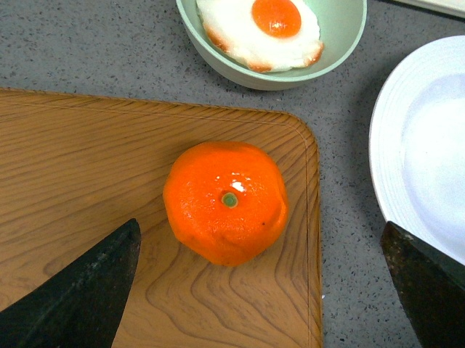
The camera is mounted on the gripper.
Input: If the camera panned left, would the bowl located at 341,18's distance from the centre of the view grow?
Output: Yes
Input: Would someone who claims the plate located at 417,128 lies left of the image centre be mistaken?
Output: Yes
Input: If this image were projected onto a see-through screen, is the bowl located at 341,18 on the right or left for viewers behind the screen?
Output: Left
